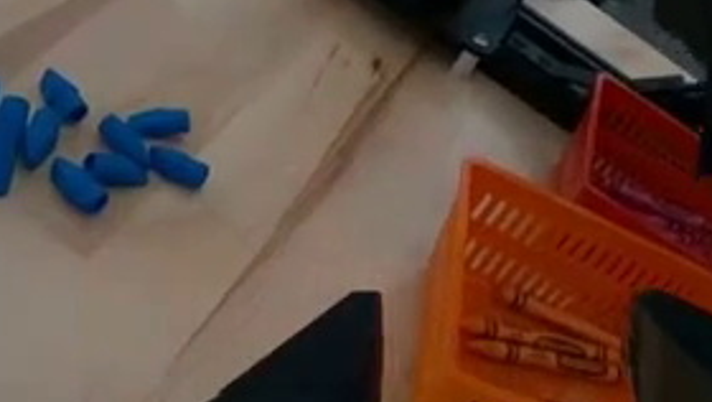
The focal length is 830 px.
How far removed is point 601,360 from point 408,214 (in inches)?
4.42

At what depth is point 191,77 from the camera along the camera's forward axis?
387 millimetres

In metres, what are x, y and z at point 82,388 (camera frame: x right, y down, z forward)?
(-0.087, 0.060, 0.274)

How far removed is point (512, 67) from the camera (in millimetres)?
496

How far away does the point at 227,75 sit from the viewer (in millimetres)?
399

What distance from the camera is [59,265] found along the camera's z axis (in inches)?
11.74

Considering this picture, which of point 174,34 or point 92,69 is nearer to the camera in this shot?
point 92,69

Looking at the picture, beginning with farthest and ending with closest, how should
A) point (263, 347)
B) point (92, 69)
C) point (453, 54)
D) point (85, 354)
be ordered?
1. point (453, 54)
2. point (92, 69)
3. point (263, 347)
4. point (85, 354)

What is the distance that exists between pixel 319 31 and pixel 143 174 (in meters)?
0.158

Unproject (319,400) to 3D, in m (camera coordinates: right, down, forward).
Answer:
(-0.003, 0.018, 0.073)

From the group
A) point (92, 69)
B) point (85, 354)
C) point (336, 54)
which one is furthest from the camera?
point (336, 54)

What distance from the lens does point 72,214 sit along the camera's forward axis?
1.029 feet

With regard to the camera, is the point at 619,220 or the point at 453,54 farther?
the point at 453,54

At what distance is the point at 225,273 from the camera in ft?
1.070

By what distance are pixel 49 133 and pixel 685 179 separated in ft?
1.116

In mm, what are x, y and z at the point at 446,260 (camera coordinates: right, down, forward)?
(36, 23, 322)

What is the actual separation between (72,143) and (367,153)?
0.137 metres

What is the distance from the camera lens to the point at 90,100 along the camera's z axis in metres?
0.352

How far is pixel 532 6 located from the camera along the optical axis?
0.578 metres

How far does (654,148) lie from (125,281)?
0.999 feet

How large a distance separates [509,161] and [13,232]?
260 millimetres

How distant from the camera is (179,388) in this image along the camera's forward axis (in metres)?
0.288

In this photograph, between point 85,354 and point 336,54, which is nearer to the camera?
point 85,354
